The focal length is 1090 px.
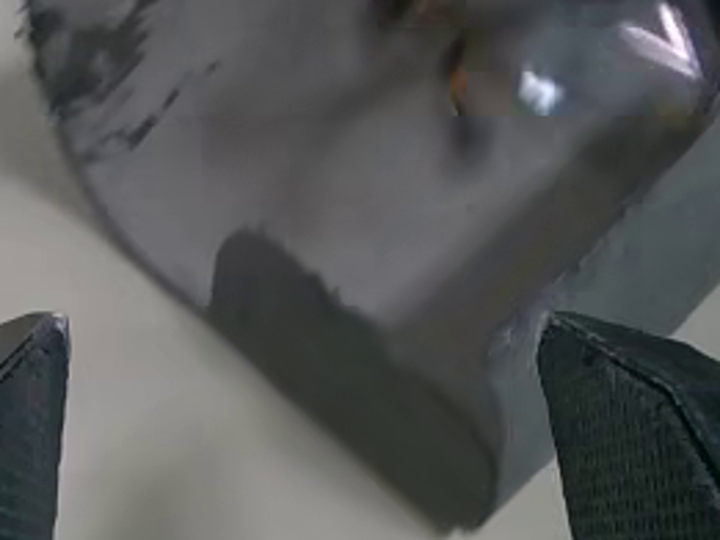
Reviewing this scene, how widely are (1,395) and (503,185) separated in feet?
0.456

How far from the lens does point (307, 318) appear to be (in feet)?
0.542

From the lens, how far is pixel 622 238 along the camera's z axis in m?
0.169

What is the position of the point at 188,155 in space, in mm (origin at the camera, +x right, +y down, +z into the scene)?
(-32, -21, 198)

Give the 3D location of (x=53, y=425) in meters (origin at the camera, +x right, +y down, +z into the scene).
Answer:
(-0.032, 0.016, 0.110)

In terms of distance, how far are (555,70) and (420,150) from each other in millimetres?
32

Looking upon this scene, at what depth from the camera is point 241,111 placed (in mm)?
204

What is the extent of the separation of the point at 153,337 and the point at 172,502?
30 mm

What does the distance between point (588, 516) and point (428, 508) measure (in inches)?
2.67

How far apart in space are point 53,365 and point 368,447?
66mm

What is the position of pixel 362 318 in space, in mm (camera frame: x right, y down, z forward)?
(0, 7, 157)

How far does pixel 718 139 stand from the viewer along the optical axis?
17.9cm

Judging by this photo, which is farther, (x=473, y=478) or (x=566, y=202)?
(x=566, y=202)

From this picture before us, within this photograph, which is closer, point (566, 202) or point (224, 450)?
point (224, 450)

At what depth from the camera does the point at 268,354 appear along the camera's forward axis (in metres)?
0.174

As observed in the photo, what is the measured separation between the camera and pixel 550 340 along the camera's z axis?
11.0 centimetres

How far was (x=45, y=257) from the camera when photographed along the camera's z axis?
0.183 m

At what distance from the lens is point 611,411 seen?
9.2cm

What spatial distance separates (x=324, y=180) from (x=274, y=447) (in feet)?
0.179

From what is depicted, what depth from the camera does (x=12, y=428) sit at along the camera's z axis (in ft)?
0.267
